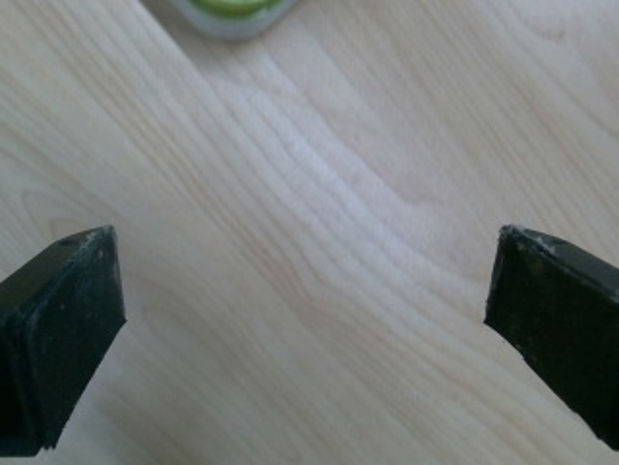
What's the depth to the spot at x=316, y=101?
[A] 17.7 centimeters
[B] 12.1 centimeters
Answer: [A] 17.7 centimeters
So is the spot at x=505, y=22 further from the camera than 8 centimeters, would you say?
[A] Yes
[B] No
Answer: [A] Yes
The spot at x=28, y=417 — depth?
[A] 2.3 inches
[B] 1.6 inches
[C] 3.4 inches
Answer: [A] 2.3 inches
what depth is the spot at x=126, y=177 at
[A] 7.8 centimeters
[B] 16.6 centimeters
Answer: [B] 16.6 centimeters
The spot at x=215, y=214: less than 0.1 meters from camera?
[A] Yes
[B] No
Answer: [B] No
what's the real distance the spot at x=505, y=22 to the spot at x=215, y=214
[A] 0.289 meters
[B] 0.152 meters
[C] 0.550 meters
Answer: [B] 0.152 meters
